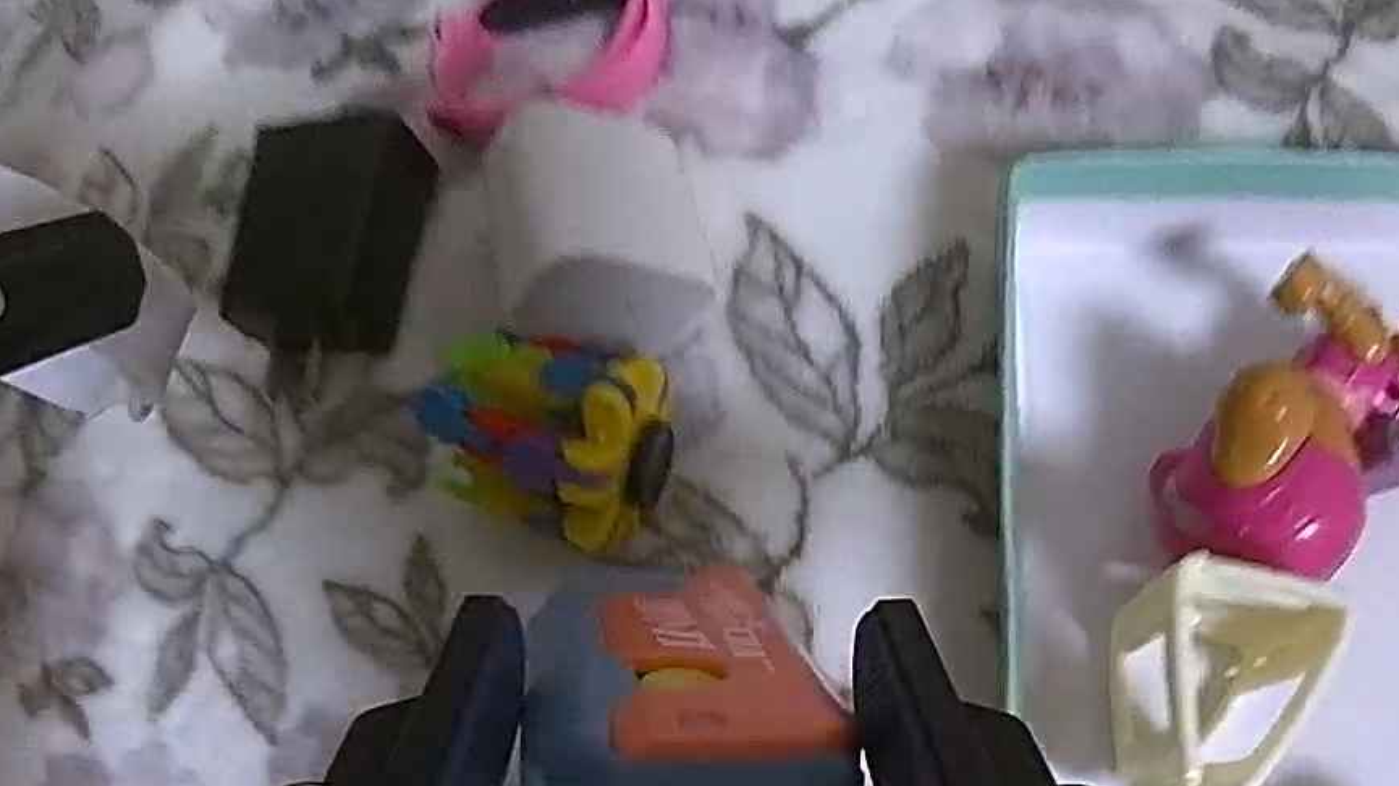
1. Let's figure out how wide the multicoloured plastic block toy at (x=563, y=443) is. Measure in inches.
~1.4 inches.
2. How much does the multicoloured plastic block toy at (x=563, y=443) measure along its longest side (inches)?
~1.9 inches.
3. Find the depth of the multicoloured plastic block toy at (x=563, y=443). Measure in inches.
~6.8 inches.
